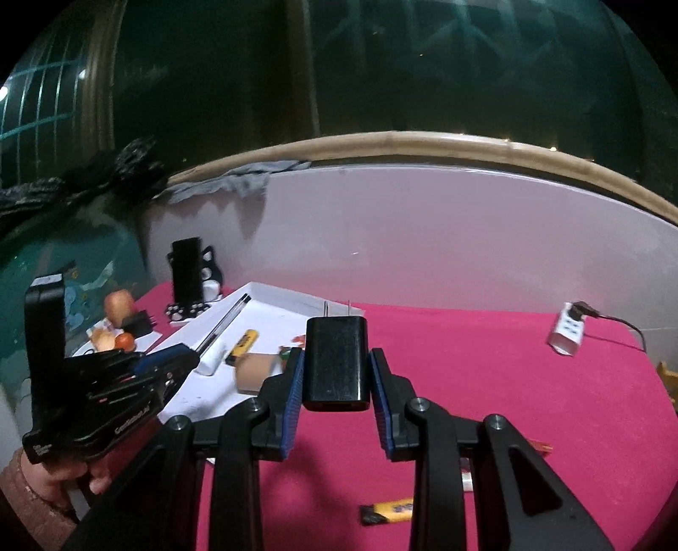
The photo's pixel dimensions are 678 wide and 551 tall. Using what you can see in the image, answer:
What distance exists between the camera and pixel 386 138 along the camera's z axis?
37.6 cm

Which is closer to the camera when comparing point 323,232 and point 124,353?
point 124,353

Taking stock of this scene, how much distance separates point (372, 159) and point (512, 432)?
1.442 ft

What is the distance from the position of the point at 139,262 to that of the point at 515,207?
863 millimetres

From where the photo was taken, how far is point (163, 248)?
59.0 cm

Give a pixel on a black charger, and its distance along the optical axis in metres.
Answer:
(336, 358), 0.110 metres

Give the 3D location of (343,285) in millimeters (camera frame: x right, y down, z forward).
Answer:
(13, -3, 493)

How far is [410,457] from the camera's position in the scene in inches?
2.48

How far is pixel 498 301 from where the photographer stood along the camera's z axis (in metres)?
0.414

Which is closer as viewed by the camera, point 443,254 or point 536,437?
point 536,437

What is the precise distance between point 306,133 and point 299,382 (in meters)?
0.523

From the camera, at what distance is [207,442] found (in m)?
0.061

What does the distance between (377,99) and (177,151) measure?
0.547 m

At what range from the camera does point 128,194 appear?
49.0 centimetres

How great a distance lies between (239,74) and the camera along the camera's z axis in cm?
44.2

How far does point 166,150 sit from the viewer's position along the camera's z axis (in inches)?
22.24

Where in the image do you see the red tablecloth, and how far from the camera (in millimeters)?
[487,360], 324 millimeters

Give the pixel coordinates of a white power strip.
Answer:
(567, 333)

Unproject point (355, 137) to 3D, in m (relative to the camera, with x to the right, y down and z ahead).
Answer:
(0.033, -0.255, 0.391)

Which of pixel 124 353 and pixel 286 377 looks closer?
pixel 286 377
